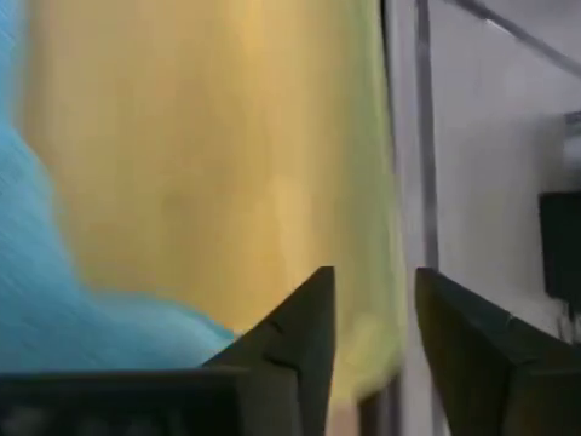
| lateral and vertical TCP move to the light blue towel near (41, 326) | Left 9.4 centimetres, then down 1.0 centimetres. |
